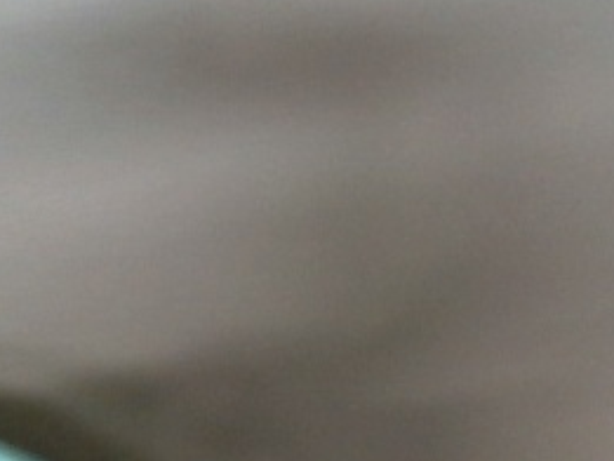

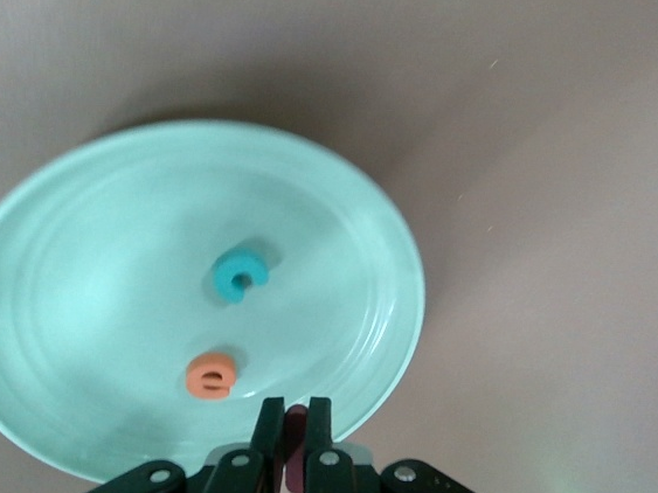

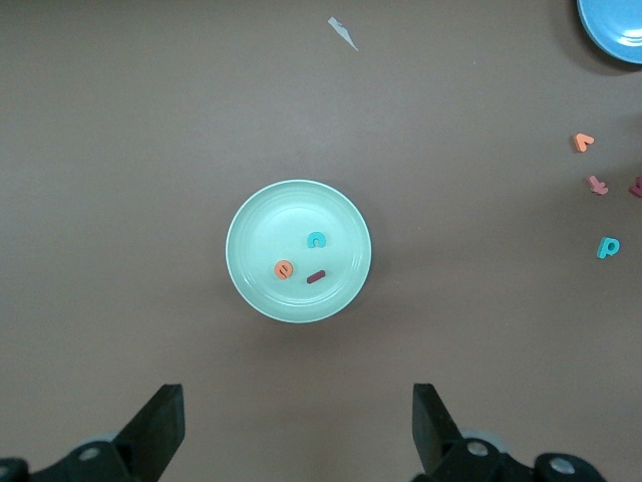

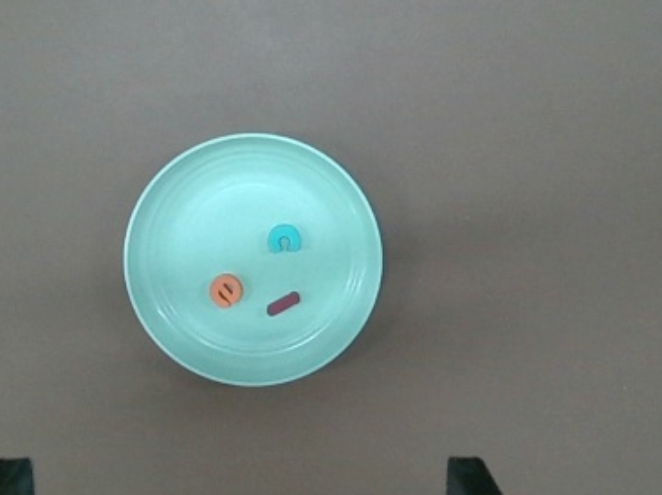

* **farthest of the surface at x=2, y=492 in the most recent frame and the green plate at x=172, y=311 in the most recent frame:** the green plate at x=172, y=311 in the most recent frame
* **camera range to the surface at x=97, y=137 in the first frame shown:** 20.4 centimeters
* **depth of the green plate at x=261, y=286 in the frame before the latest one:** 54.6 centimeters
